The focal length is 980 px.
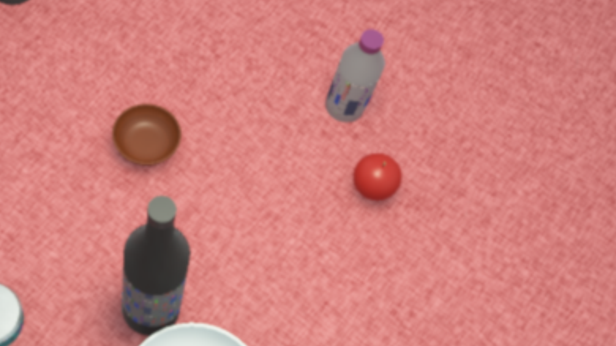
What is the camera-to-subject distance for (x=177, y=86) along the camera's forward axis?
140.7cm

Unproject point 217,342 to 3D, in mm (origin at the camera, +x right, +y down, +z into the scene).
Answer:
(-111, 209, 1198)

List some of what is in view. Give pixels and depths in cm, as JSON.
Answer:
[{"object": "bottle", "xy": [155, 270], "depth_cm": 105.2}]

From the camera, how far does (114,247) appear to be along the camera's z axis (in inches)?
50.17

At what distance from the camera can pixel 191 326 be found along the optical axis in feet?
3.862

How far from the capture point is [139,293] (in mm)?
1099

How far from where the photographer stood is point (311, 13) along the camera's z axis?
1506 mm

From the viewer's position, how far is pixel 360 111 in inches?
55.53

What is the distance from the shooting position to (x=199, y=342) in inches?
47.31

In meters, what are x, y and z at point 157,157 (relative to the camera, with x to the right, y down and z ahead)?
(-0.207, -0.022, 1.341)

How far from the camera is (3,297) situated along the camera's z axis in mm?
1178
